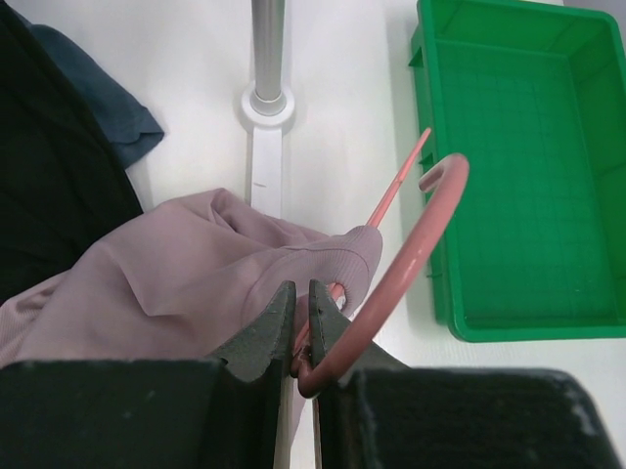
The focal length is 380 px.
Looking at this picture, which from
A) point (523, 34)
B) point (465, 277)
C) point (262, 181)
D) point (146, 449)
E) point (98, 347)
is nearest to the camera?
point (146, 449)

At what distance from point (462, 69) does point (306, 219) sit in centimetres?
27.8

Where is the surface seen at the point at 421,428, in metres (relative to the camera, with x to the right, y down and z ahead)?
(0.009, 0.016, 0.031)

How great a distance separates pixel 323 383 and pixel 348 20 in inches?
19.13

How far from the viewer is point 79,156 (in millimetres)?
326

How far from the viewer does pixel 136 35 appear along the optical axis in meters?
0.41

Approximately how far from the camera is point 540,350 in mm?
401

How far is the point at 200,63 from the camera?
0.41 meters

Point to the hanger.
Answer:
[430,230]

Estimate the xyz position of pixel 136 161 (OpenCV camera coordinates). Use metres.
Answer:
(-0.174, -0.075, 0.375)

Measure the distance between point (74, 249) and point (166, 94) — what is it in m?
0.19

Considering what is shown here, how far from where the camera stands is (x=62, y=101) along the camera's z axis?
30.7 centimetres

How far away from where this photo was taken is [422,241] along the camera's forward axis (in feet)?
0.22

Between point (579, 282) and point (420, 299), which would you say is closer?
point (420, 299)

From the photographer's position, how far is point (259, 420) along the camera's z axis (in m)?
0.06

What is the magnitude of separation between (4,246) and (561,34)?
629 millimetres

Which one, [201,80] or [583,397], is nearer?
[583,397]

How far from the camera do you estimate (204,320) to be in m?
0.30
